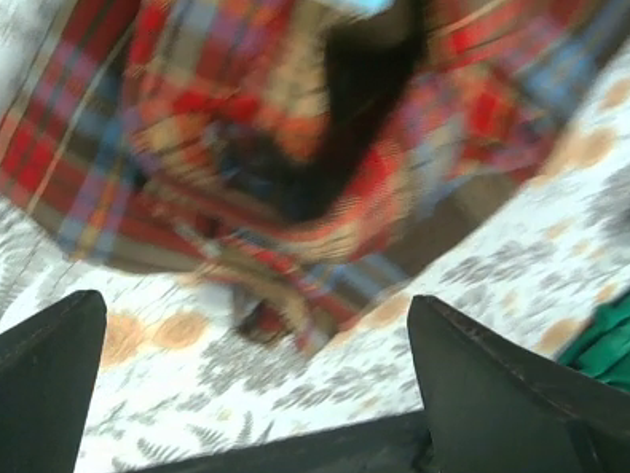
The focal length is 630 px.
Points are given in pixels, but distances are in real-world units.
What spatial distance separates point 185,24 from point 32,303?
170mm

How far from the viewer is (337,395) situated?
450 mm

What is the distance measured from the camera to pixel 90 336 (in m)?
0.136

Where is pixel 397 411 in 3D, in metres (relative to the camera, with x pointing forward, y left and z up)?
(0.510, -0.066, -0.141)

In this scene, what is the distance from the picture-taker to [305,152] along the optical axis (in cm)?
20.5

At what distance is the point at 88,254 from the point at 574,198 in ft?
1.151

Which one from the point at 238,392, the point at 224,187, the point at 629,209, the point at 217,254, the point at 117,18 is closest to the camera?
the point at 117,18

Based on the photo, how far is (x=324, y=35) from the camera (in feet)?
0.591

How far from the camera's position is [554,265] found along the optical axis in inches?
19.33

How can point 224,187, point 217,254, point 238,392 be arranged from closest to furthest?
point 224,187, point 217,254, point 238,392

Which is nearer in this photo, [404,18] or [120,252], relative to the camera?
[404,18]

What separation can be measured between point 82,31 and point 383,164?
0.327 feet

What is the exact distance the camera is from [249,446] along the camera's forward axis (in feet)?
1.426

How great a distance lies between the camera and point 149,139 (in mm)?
185

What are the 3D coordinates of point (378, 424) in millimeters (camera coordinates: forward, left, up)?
(506, -50, -150)

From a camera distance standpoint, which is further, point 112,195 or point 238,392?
point 238,392

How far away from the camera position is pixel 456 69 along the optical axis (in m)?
0.208

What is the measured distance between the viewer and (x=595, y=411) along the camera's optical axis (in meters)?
0.082

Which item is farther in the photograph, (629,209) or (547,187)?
(629,209)

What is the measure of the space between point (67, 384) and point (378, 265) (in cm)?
19.1

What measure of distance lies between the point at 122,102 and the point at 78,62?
0.84 inches

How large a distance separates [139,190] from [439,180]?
10.3 cm

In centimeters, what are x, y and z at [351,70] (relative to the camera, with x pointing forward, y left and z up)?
(20.8, -1.2, 5.5)
